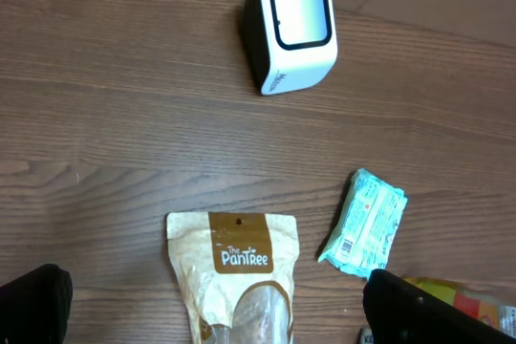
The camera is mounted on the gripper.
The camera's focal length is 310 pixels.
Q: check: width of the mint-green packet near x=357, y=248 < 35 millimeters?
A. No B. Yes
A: A
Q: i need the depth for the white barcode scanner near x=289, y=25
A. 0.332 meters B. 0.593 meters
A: A
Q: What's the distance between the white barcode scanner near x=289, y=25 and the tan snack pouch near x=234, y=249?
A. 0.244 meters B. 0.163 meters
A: A
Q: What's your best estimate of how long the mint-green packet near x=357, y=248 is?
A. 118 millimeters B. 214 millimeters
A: A
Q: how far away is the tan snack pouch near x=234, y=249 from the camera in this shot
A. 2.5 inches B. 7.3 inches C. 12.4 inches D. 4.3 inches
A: C
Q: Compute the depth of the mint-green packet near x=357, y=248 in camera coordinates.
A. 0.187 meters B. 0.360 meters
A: B
